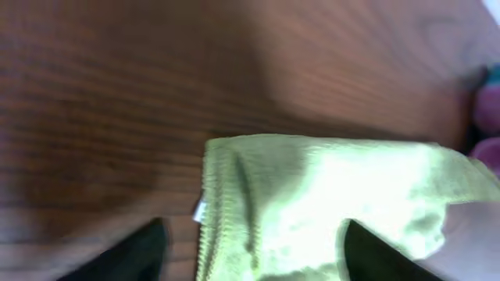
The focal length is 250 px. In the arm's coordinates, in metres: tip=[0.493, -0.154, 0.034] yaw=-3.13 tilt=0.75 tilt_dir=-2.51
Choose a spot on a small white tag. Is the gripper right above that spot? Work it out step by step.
Small white tag: at (201, 204)
Spot straight below the gripper: (205, 206)
Offset right in the image ≈ -0.001 m
Offset up in the image ≈ 0.000 m
Image right, in the arm's axes = (cos(yaw), sin(yaw)) = (cos(-3.13), sin(-3.13)) = (-1.000, -0.012)
Image up, in the arm's axes = (-sin(yaw), cos(yaw)) = (0.012, -1.000)
Move = offset right · image right + offset up · image up = -0.001 · (-1.000, -0.012) + 0.000 · (0.012, -1.000) = (0.001, 0.000) m
Target = tip + move = (0.493, -0.154) + (0.001, 0.000) = (0.494, -0.154) m
Distance to move = √(0.001² + 0.000²) = 0.001 m
Lined up (within 0.02 m)? 0.001 < 0.02, so yes
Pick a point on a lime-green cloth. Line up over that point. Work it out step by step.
Lime-green cloth: at (289, 183)
Spot straight below the gripper: (205, 206)
Offset right in the image ≈ 0.038 m
Offset up in the image ≈ 0.010 m
Image right, in the arm's axes = (cos(yaw), sin(yaw)) = (cos(-3.13), sin(-3.13)) = (-1.000, -0.012)
Image up, in the arm's axes = (-sin(yaw), cos(yaw)) = (0.012, -1.000)
Move = offset right · image right + offset up · image up = 0.038 · (-1.000, -0.012) + 0.010 · (0.012, -1.000) = (-0.038, -0.010) m
Target = tip + move = (0.493, -0.154) + (-0.038, -0.010) = (0.455, -0.164) m
Distance to move = √((-0.038)² + (-0.010)²) = 0.039 m
Already lined up (within 0.02 m)? 0.039 ≥ 0.02, so no
